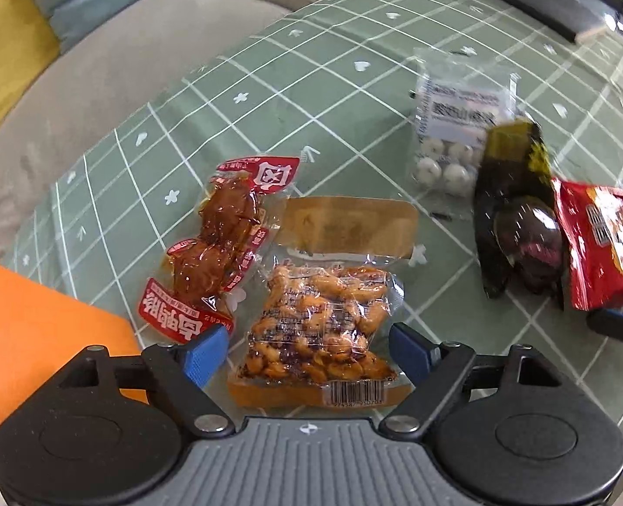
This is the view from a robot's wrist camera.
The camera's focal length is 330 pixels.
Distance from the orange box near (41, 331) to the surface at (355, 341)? Roughly 5.8 inches
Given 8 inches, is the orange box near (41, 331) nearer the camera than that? Yes
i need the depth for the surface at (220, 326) Roughly 5.2 inches
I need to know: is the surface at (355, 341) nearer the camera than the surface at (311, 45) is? Yes
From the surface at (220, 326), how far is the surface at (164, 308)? Roughly 2.6 inches
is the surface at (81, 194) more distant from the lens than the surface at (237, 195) Yes
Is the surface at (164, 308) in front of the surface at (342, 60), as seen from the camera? Yes
